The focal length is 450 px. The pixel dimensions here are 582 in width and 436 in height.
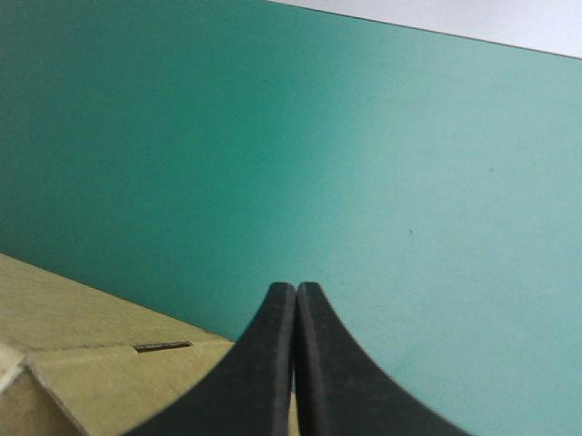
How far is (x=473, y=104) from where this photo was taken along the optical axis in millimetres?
410

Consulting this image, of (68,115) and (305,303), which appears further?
(68,115)

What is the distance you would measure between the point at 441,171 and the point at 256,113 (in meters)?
0.182

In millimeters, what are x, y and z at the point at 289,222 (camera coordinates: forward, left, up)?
(383, 0, -22)

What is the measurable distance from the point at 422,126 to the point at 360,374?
360mm

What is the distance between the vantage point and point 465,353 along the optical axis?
0.318m

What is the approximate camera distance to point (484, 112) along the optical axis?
15.94 inches

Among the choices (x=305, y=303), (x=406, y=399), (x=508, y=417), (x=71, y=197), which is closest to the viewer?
(x=406, y=399)

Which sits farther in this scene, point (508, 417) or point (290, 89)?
point (290, 89)

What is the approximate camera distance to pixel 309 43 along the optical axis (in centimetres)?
47.2

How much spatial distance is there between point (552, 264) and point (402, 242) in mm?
108

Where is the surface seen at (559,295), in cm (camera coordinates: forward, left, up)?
(32.7, -19.4, -7.1)

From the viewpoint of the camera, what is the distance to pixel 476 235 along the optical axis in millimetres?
355

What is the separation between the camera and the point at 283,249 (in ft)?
1.224

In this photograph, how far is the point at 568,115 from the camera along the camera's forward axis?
392 mm

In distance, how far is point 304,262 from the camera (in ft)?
1.199

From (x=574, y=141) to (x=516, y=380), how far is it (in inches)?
8.04
